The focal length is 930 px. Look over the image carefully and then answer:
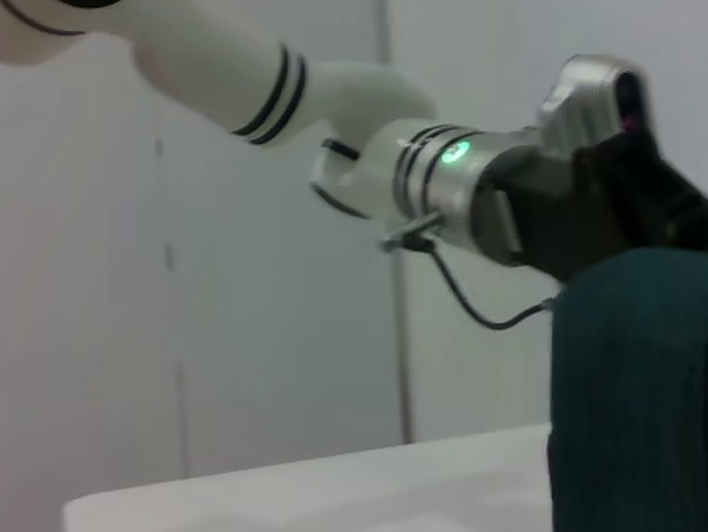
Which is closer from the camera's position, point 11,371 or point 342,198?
point 342,198

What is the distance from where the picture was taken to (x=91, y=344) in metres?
1.357

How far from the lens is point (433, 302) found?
1333 mm

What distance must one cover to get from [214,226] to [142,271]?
11.8 cm

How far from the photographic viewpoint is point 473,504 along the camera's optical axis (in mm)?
631

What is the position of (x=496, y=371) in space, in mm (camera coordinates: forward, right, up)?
(1168, 180, -134)

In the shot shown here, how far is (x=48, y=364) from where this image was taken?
1.349 m

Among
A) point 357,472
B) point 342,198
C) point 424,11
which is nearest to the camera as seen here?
point 342,198

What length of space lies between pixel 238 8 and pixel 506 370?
632 mm

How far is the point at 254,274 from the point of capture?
4.559 ft

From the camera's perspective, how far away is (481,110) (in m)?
1.126

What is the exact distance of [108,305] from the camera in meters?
1.357

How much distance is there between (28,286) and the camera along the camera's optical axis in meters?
1.338

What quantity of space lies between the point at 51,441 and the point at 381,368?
0.480 meters

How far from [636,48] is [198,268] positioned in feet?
2.431

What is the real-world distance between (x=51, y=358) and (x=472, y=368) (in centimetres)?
59.0

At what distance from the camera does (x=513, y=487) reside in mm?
664

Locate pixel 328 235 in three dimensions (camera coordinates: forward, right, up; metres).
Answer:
(1.405, -0.038, 0.045)

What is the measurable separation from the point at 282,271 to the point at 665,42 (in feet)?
2.376

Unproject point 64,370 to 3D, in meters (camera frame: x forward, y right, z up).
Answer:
(1.352, -0.406, -0.147)

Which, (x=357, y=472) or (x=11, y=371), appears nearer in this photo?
(x=357, y=472)

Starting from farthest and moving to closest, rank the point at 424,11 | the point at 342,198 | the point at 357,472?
the point at 424,11, the point at 357,472, the point at 342,198
